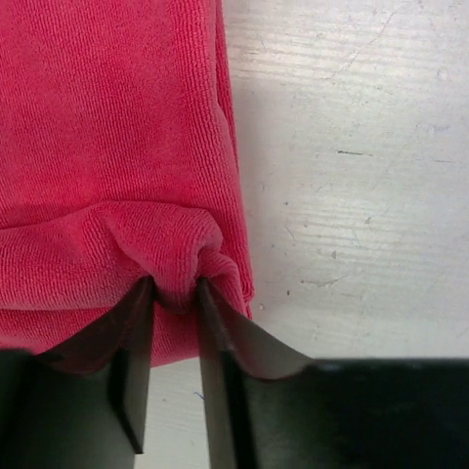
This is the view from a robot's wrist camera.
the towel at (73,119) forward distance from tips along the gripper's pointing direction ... 54 millimetres.
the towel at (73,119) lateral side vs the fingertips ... Left.
